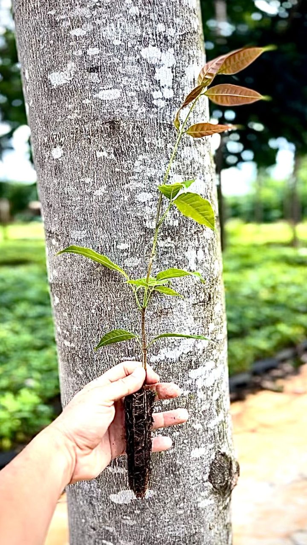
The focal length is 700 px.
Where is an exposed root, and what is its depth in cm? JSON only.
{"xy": [139, 439], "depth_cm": 80.4}
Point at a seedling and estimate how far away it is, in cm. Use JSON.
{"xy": [170, 275], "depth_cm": 77.4}
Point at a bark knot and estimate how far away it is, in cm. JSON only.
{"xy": [223, 473], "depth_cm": 89.8}
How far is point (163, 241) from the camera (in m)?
0.834
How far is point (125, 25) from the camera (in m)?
0.808
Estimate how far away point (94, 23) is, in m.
0.809
